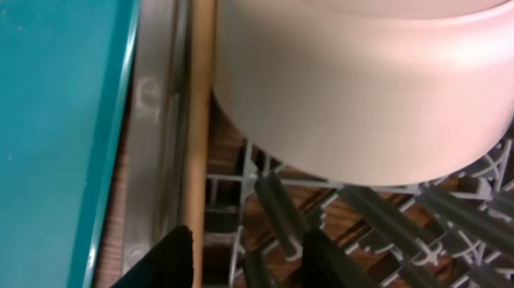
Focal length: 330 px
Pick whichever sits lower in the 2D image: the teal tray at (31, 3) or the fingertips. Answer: In the 2D image, the fingertips appear lower than the teal tray at (31, 3).
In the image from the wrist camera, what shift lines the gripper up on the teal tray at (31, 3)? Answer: Adjust 0.115m to the left and 0.058m up.
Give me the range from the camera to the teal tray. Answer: Close to 0.174m.
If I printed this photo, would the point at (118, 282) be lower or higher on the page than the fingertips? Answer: In the photo, the point at (118, 282) appears lower than the fingertips.
